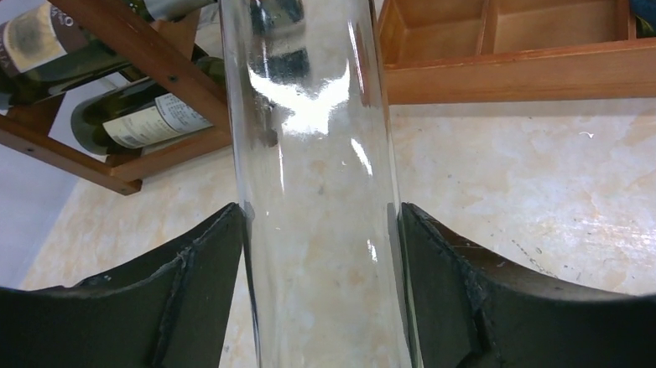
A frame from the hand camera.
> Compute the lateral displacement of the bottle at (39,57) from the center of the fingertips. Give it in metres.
left by 0.249
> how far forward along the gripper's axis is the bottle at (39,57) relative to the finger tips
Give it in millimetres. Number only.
196
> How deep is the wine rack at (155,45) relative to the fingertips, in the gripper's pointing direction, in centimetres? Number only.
16.1
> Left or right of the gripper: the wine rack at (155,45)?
left
